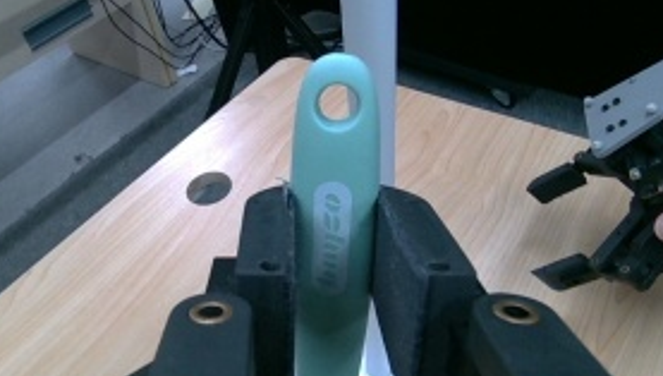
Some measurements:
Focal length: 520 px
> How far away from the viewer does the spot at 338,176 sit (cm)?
9.8
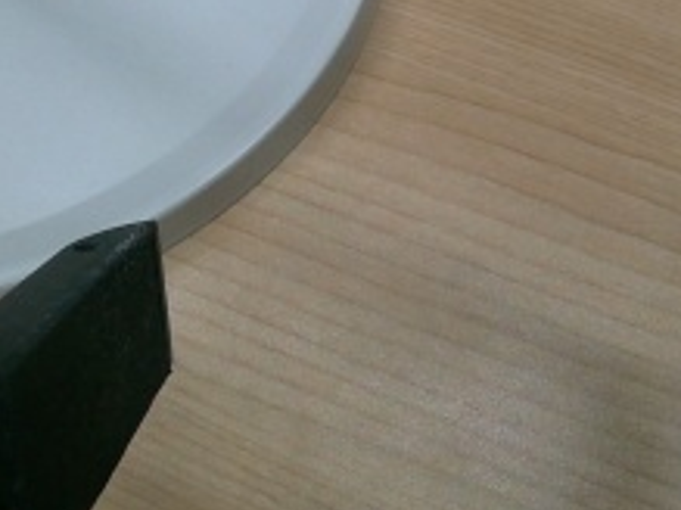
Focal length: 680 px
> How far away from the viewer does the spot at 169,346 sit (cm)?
9.3
